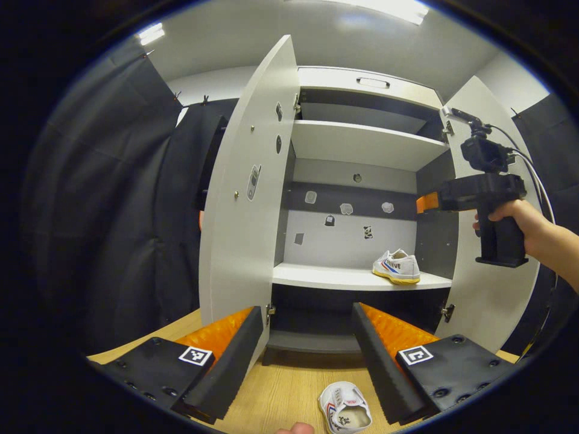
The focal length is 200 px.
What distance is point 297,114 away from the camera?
0.54 meters

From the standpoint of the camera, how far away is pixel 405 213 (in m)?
0.65

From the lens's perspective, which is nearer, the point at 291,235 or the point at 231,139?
the point at 231,139

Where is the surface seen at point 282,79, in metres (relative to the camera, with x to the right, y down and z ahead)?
(-0.024, -0.330, 0.309)

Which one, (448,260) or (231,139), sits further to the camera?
(448,260)

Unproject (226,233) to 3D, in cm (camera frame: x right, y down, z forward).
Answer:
(-6.7, 2.0, 19.6)

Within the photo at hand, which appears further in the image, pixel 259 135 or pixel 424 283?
pixel 424 283

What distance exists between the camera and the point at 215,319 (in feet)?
0.53

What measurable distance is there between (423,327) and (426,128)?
81.3 centimetres

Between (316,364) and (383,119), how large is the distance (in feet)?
3.31

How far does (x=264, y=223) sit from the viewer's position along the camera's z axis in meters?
0.34

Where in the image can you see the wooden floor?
(283, 392)

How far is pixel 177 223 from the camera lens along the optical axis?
901mm

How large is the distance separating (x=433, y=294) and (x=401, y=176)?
0.53 m

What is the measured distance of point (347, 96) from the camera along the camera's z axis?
0.52 m

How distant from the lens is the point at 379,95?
469 mm

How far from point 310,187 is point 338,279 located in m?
0.40

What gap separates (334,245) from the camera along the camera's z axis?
2.189ft
